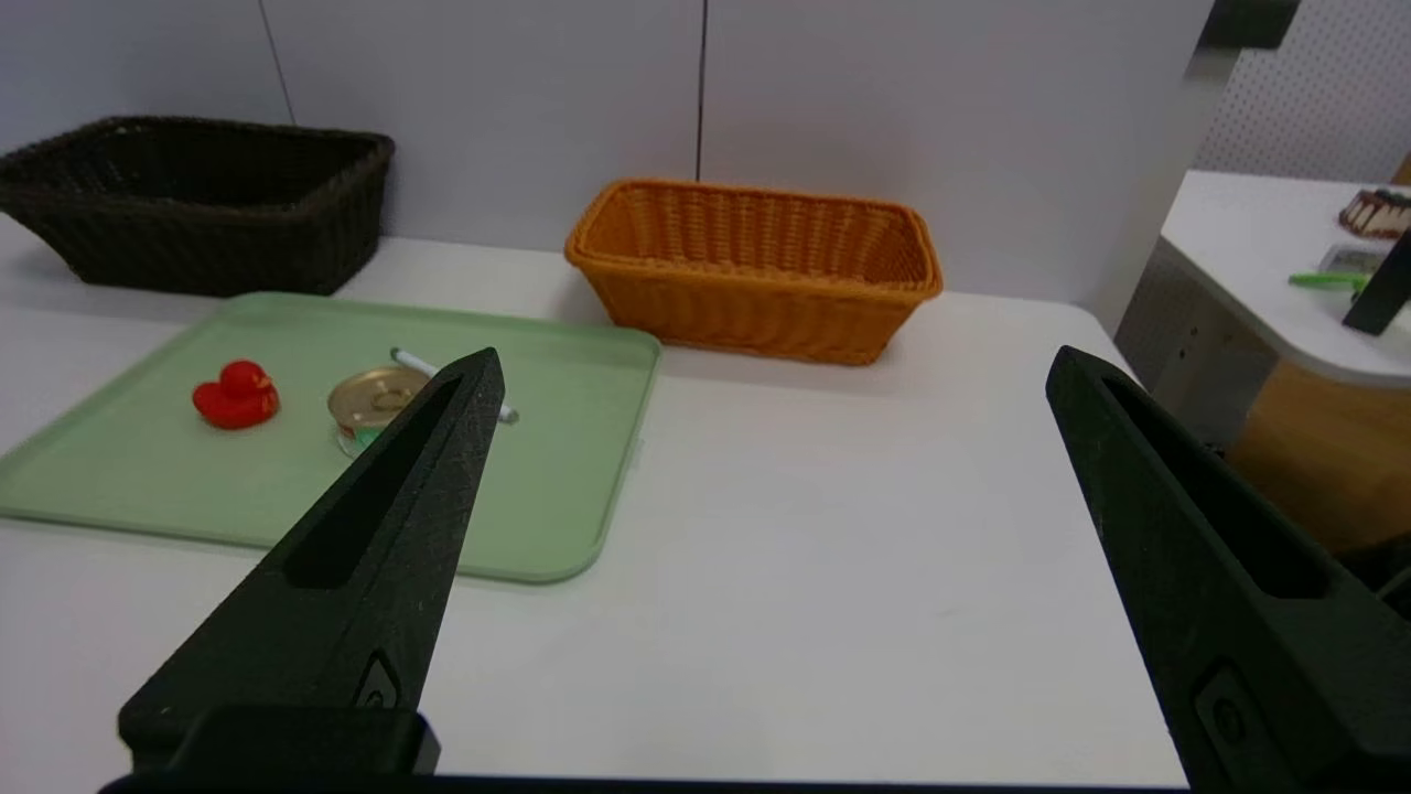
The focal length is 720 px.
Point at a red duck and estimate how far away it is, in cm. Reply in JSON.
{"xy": [237, 400], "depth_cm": 47.8}
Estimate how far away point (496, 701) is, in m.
0.34
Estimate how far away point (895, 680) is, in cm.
35.8
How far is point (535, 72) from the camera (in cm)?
65.0
